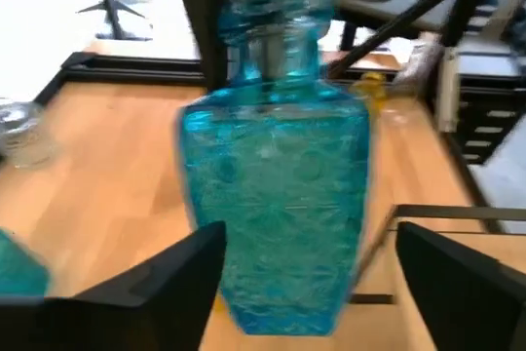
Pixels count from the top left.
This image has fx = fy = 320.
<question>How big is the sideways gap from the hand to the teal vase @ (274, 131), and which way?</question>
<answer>0.012 meters left</answer>
